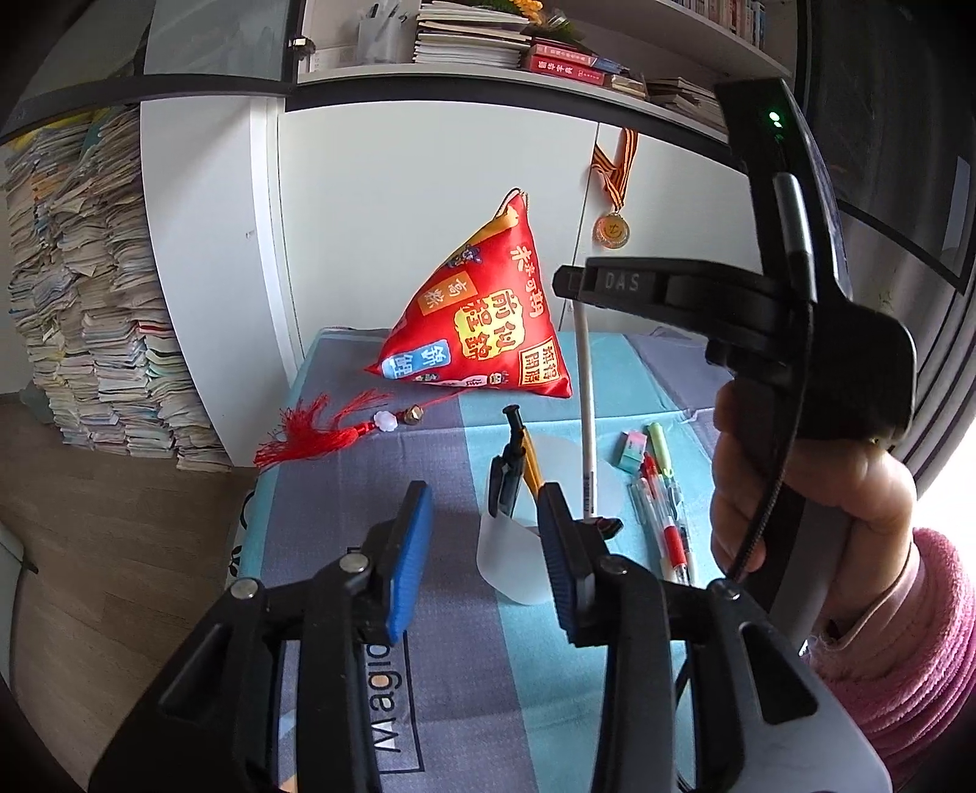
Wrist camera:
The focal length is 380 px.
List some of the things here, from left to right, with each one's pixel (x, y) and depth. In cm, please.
red tassel: [299, 437]; 30.5 cm
white pen holder: [510, 556]; 19.1 cm
teal eraser: [631, 458]; 32.5 cm

